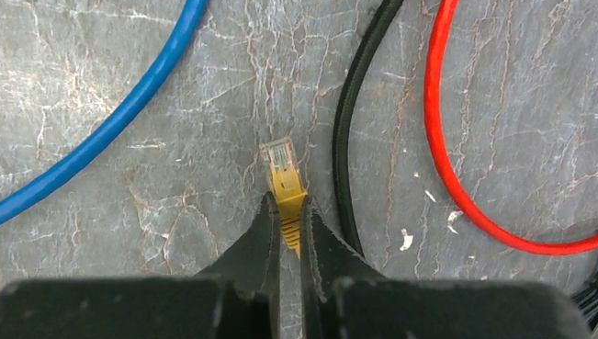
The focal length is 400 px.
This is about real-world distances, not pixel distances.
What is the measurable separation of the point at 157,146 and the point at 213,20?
0.154 feet

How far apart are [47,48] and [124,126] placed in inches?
1.30

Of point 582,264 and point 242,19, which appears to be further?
point 582,264

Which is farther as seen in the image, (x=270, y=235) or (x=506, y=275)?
(x=506, y=275)

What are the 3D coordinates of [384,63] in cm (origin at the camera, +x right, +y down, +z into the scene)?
(3.2, -4.0, 14.8)

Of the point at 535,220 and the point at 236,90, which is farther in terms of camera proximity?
the point at 535,220

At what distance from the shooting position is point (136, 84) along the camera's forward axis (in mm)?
129

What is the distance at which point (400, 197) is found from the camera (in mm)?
169

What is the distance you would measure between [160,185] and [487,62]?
0.136m

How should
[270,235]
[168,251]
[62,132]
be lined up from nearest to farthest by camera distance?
[270,235]
[62,132]
[168,251]

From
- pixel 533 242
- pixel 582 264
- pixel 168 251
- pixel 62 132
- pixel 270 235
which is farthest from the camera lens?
pixel 582 264

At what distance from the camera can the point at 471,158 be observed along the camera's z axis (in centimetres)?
17.2

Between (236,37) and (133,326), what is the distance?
0.116 m

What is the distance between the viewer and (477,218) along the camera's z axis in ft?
0.556

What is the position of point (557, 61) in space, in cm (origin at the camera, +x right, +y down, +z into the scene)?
(11.0, -4.6, 16.7)

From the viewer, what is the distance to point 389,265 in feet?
0.587

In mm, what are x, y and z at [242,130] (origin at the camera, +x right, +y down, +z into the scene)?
(-21, -14, 143)

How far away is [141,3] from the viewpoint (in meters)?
0.122

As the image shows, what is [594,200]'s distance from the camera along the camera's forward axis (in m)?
0.198

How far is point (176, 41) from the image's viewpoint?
0.408ft

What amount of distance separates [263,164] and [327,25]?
5.5cm

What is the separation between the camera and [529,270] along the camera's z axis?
20.3 centimetres

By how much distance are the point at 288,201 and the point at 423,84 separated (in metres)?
0.071
